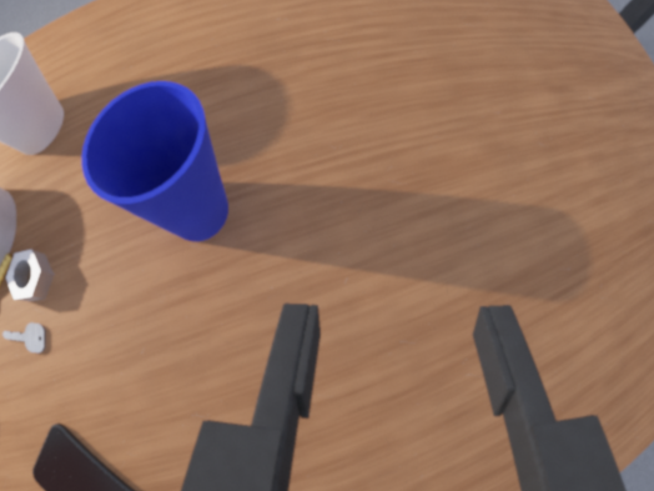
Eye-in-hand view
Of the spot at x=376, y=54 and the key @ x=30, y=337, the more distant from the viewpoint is the spot at x=376, y=54.
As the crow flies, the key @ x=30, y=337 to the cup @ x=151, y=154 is 20 centimeters.
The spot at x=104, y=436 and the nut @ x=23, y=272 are 15 centimeters apart.
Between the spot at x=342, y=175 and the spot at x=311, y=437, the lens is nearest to the spot at x=311, y=437.
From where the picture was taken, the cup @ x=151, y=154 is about 22 centimeters away.
